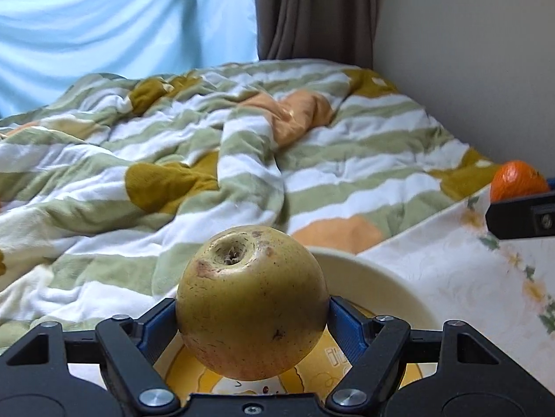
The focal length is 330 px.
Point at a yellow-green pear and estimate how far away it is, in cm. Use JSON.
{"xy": [252, 302], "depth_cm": 11.3}
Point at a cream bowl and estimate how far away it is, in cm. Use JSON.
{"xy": [380, 280], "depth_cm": 18.8}
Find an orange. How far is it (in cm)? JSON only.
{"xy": [518, 186], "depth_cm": 10.0}
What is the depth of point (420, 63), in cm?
84.0
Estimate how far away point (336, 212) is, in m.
0.492
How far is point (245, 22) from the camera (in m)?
1.110
